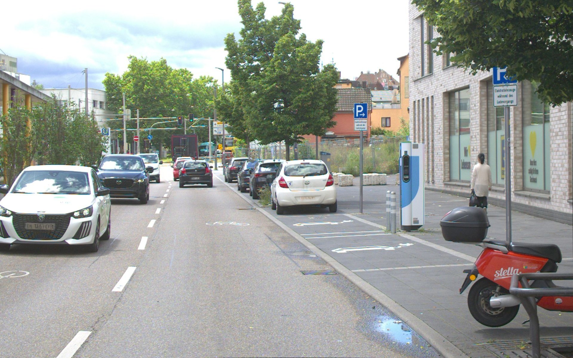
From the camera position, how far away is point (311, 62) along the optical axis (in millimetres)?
32134

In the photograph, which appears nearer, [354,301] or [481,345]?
[481,345]

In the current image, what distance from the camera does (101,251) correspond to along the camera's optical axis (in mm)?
17452

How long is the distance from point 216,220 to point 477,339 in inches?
699

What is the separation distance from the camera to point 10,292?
475 inches

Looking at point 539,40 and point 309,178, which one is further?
point 309,178

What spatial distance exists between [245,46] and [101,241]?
17.0 m

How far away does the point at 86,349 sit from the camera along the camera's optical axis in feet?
28.1

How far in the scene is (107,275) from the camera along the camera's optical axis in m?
13.9

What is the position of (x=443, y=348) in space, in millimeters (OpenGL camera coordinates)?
(1333, -1447, -8576)

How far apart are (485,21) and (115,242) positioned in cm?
1268

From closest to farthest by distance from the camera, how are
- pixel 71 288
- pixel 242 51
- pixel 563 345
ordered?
pixel 563 345 < pixel 71 288 < pixel 242 51

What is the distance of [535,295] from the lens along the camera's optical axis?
8.34 metres

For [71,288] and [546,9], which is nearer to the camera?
[546,9]

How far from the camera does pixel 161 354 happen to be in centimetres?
839

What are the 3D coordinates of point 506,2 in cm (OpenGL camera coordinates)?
(152, 118, -705)

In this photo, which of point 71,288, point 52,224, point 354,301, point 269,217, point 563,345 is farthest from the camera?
point 269,217

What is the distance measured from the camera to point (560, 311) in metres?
8.90

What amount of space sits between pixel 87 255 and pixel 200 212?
1257cm

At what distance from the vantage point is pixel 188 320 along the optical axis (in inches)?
401

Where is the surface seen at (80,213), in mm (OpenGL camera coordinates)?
(-3377, -630, -16895)

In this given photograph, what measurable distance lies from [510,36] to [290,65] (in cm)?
2525

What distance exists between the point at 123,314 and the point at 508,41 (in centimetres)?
511
